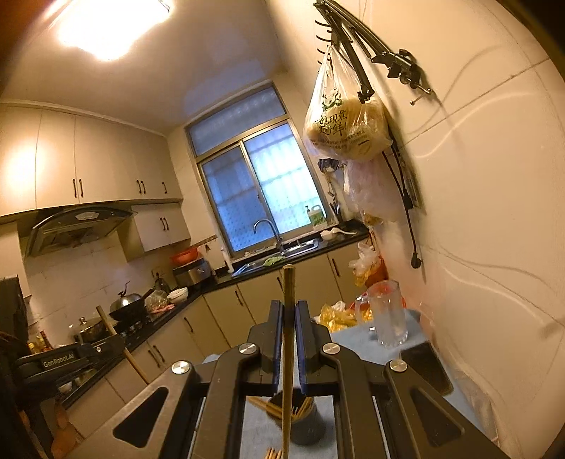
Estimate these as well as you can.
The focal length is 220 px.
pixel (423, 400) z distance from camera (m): 0.05
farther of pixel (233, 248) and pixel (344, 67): pixel (233, 248)
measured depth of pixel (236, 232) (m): 2.29
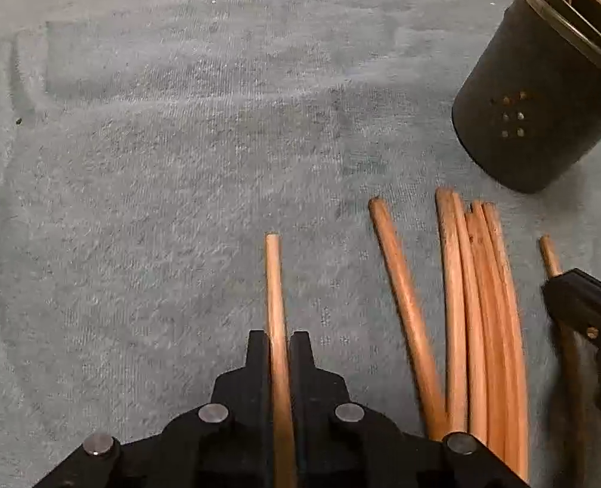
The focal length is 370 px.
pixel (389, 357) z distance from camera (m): 0.13
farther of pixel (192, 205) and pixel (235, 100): pixel (235, 100)
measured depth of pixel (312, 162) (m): 0.16
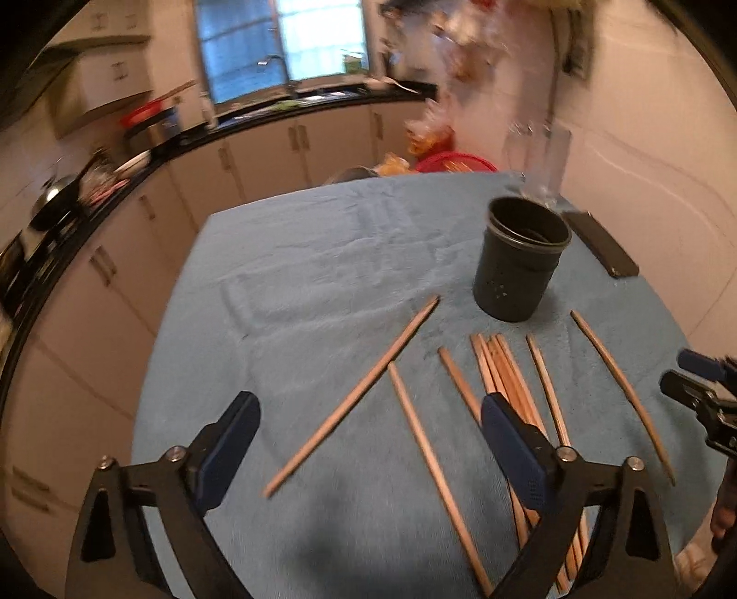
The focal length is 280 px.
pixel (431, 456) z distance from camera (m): 0.18
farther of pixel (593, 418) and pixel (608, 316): pixel (608, 316)
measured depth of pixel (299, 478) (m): 0.18
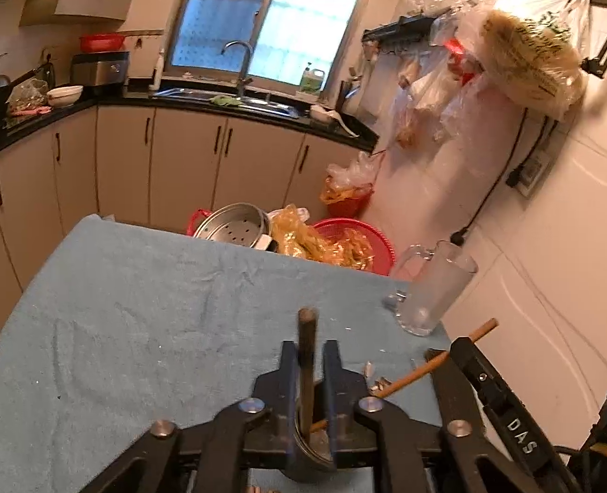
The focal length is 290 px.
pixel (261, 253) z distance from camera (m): 0.50
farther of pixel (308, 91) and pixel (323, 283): pixel (308, 91)
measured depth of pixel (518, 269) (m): 0.45
